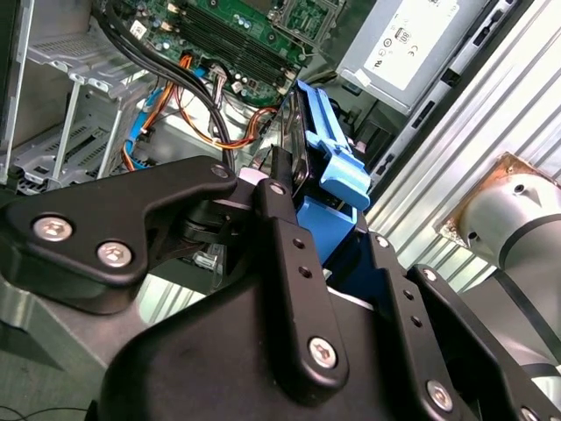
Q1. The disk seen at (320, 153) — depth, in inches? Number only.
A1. 6.0

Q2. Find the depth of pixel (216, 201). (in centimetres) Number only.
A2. 10.2

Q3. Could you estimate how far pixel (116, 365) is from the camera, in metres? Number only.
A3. 0.056

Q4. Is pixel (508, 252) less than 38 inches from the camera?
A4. Yes

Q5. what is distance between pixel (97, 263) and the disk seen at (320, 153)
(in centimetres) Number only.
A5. 10.8

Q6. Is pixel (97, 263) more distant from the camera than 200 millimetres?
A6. No

